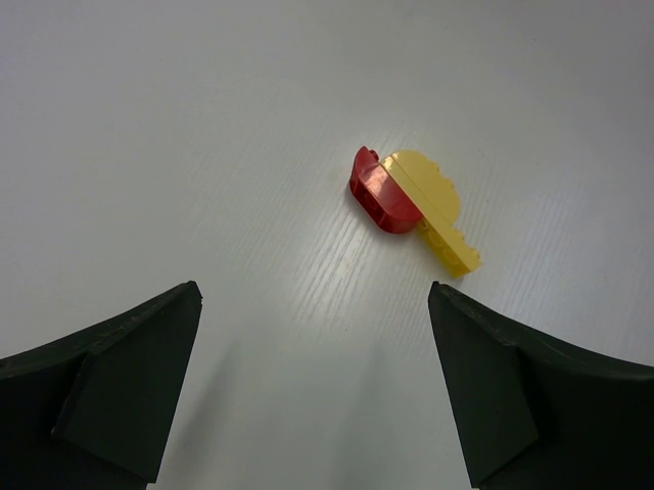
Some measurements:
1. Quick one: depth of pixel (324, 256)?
It's 0.284 m away.
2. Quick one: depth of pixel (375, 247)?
It's 0.287 m away.
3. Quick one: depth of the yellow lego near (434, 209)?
It's 0.262 m away.
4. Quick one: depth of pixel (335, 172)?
It's 0.300 m away.
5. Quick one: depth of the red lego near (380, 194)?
It's 0.263 m away.
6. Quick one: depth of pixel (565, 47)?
It's 0.337 m away.
